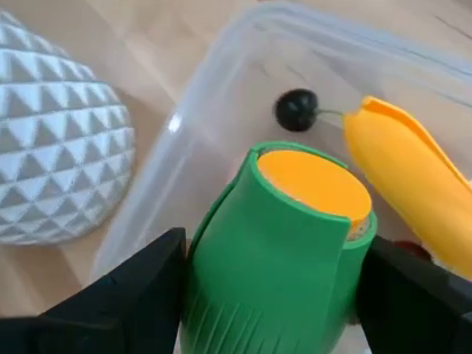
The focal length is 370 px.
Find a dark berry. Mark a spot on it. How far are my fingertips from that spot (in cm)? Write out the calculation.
Where the fingertips would meet: pixel (270, 243), depth ≈ 10.9 cm
Dark berry: pixel (298, 104), depth ≈ 20.2 cm
Ahead = object depth - fingertip depth = 20.2 - 10.9 = 9.3 cm
Right of the fingertips ≈ 2.4 cm
Down from the fingertips ≈ -6.0 cm
Distance = √(ahead² + right² + down²) = √(9.3² + 2.4² + (-6.0)²) = 11.3 cm
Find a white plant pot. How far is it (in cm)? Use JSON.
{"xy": [24, 186], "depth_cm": 17.9}
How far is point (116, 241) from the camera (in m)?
0.174
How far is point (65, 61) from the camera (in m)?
0.210
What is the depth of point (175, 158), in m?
0.180
